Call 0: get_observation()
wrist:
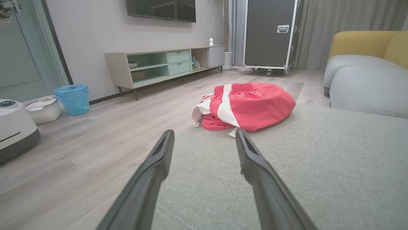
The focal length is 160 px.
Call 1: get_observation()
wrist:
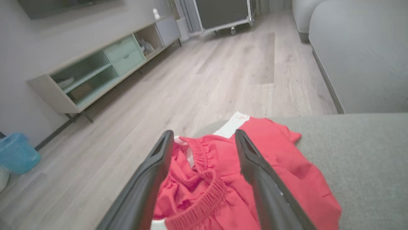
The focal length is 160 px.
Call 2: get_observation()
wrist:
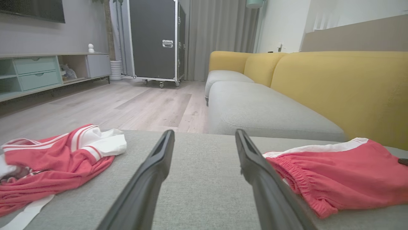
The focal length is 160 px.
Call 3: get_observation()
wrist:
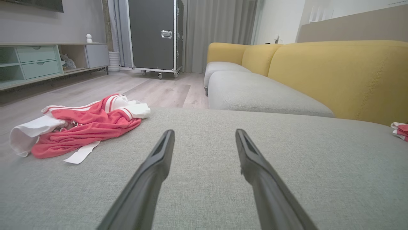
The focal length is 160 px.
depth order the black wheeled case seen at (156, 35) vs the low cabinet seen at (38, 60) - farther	The black wheeled case.
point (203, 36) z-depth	3.38 m.
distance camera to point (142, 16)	2.27 m.
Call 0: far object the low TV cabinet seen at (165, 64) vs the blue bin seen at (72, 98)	The low TV cabinet.
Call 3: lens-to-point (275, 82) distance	1.23 m.
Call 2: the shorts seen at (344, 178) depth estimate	0.23 m.
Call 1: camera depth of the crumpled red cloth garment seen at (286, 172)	0.14 m.
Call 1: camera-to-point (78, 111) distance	1.28 m.
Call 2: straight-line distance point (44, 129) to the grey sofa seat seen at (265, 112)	1.56 m.
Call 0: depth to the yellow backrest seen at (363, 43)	1.97 m.
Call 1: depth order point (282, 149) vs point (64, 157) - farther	Point (64, 157).
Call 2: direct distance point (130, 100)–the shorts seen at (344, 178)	2.02 m.
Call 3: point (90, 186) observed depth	0.21 m.
